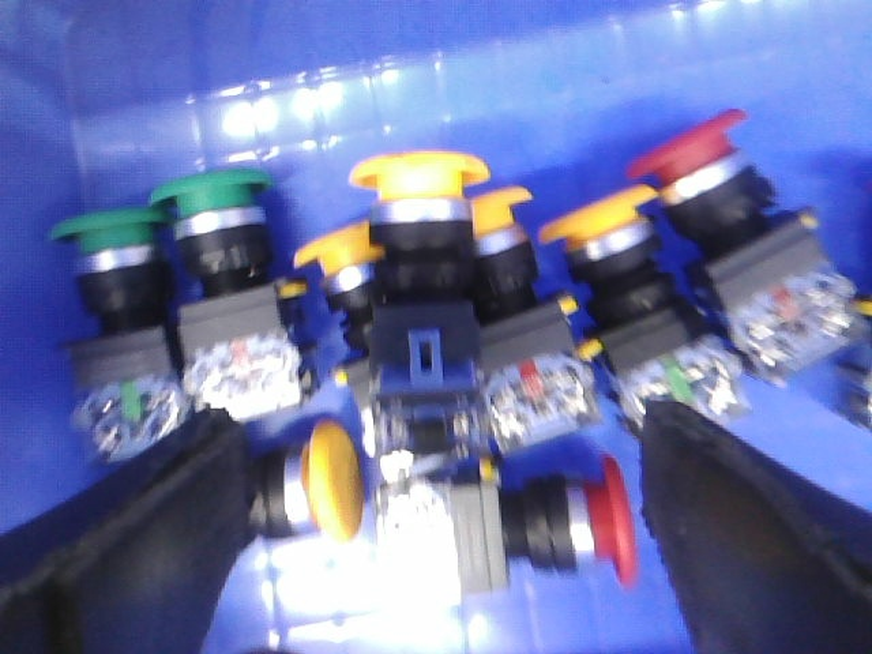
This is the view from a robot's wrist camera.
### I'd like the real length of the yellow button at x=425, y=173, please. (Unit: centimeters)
4 cm.

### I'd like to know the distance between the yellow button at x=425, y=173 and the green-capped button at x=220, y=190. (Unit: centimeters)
7 cm.

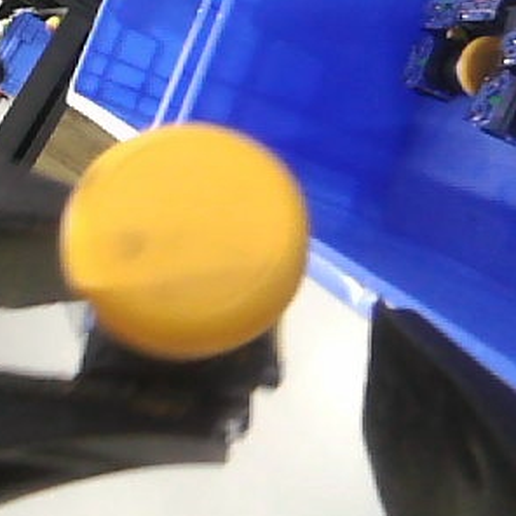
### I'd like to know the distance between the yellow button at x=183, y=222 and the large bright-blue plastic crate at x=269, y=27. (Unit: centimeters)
45 cm.

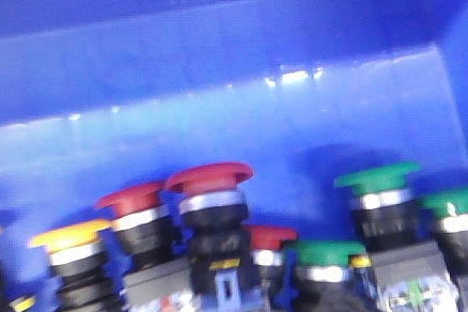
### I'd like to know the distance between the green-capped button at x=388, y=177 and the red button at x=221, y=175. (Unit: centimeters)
8 cm.

